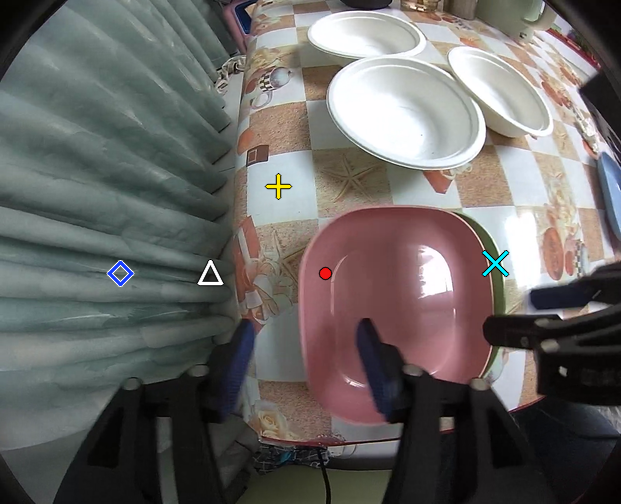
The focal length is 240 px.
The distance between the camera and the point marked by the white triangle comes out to 70 centimetres.
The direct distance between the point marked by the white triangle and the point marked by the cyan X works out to 72 centimetres.
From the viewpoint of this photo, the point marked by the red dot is 17 centimetres away.
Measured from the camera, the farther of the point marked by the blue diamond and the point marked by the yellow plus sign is the point marked by the blue diamond.
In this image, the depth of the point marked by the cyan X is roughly 13 centimetres.
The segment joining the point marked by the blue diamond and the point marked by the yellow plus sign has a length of 44 centimetres.
